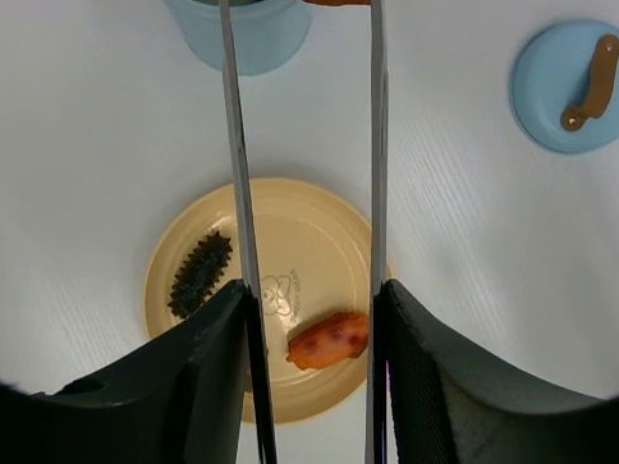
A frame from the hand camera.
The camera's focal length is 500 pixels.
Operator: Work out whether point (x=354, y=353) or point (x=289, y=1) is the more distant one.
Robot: That's point (x=354, y=353).
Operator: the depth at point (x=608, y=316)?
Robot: Close to 44.2 cm.
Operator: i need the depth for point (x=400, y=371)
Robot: That's 10.5 cm.
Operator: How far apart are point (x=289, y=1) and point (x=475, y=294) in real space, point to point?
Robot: It comes to 29.0 cm.
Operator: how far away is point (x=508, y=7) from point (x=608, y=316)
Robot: Approximately 28.3 cm.
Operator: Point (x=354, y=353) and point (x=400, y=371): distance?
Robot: Best guess: 31.4 cm.
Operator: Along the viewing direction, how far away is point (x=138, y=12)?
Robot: Close to 38.5 cm.
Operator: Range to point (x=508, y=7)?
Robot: I'd say 40.5 cm.
